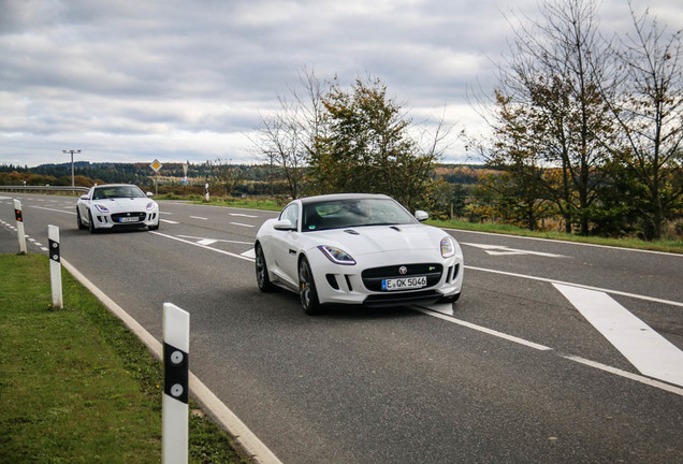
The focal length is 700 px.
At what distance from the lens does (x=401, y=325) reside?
736 centimetres

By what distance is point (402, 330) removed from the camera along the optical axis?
7.15 meters

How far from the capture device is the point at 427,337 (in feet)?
22.2

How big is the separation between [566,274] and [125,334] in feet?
22.5

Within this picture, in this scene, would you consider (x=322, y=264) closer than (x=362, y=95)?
Yes

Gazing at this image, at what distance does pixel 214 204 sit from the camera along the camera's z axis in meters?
42.1

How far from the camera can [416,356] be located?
6086mm

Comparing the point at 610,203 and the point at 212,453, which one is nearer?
the point at 212,453

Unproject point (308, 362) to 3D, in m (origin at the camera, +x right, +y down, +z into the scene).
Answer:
(-0.28, 1.12, 6.00)

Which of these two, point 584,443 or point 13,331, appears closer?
point 584,443

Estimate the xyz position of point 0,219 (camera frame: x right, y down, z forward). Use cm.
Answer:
(-1392, -50, 2858)

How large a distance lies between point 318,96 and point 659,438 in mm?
26718

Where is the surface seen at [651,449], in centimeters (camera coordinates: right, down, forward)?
(171, 120, 386)

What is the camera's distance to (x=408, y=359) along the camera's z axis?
598 centimetres

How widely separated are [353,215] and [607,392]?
4516mm

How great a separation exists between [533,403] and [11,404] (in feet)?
11.5

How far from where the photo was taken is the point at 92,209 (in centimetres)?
2055

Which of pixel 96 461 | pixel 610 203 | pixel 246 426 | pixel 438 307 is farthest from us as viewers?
pixel 610 203

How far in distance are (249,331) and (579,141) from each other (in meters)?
18.7

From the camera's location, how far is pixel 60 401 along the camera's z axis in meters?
4.75

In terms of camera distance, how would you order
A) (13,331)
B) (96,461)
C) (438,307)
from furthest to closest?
(438,307) → (13,331) → (96,461)

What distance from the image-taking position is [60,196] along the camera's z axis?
6738 cm

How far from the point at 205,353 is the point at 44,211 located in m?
31.4
